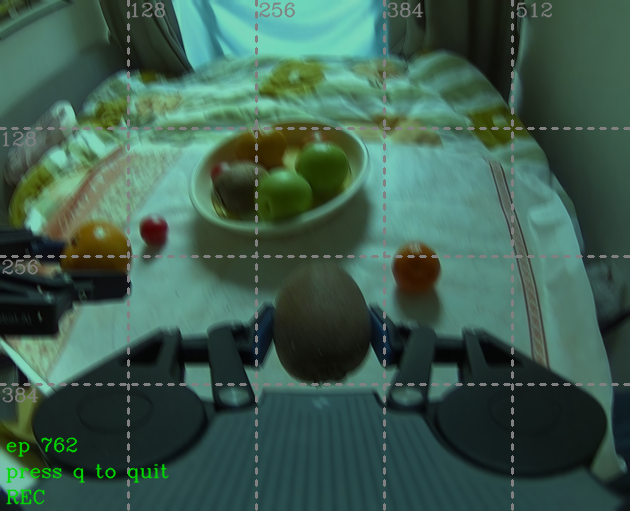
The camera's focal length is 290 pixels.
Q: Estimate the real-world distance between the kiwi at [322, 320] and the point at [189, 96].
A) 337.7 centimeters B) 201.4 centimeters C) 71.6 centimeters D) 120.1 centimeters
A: D
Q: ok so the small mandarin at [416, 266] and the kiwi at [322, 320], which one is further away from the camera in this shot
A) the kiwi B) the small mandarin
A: B
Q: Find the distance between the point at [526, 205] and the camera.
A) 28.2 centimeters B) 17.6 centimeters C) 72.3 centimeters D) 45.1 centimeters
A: A
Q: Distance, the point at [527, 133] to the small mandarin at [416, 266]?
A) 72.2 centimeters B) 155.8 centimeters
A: A
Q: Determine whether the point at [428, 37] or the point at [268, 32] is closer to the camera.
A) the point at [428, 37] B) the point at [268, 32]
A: A
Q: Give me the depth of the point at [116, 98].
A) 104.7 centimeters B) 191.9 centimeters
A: A
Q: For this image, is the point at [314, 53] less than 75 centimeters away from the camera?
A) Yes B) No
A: B
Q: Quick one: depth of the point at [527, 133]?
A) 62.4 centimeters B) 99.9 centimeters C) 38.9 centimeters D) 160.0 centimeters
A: A
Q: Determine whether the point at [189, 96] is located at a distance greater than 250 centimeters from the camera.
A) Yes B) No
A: B
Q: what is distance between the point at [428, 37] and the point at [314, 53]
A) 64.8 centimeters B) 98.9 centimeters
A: A
